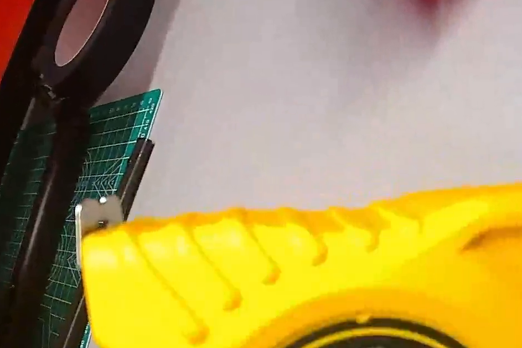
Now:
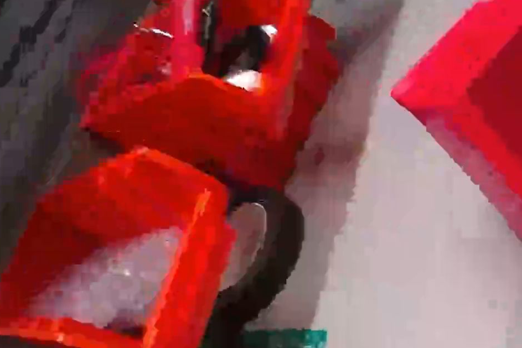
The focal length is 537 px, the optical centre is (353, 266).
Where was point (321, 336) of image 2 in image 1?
[155, 96]
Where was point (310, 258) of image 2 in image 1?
[159, 22]
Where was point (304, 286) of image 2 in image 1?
[147, 51]
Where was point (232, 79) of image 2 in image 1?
out of view
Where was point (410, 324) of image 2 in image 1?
[232, 69]
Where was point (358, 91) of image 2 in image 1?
out of view
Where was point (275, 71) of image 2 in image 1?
out of view
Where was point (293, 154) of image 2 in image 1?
out of view
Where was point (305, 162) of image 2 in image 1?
out of view
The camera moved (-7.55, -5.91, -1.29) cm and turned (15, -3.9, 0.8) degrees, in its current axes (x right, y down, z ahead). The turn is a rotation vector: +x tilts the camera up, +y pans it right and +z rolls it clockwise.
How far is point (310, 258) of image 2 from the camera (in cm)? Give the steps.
Match in image 1: (159, 22)
Lens distortion: too large to triangulate
Estimated depth: about 39.1 cm
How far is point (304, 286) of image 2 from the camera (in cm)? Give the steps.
Match in image 1: (147, 51)
Lens distortion: too large to triangulate
Estimated depth: about 38.0 cm
